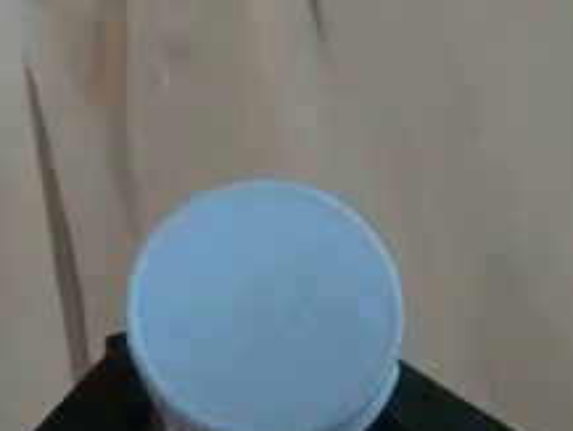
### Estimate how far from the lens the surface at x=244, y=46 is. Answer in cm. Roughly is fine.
16cm

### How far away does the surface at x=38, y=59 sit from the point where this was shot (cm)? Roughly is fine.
16cm

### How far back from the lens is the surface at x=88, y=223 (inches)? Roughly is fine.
6in

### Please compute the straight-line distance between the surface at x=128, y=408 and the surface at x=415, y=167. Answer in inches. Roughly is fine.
3in

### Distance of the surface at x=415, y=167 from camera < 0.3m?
yes

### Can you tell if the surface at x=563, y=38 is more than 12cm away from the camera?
yes

